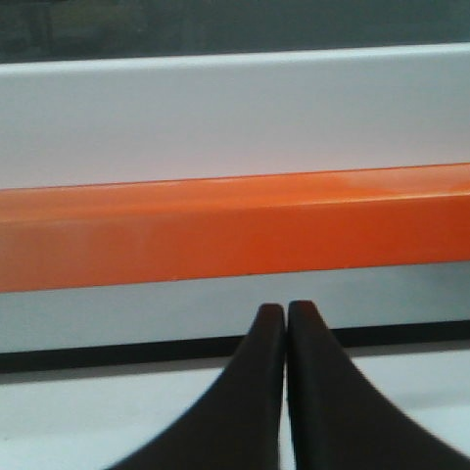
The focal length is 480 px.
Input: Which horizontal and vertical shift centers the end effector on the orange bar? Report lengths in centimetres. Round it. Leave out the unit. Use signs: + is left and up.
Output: +3, +2
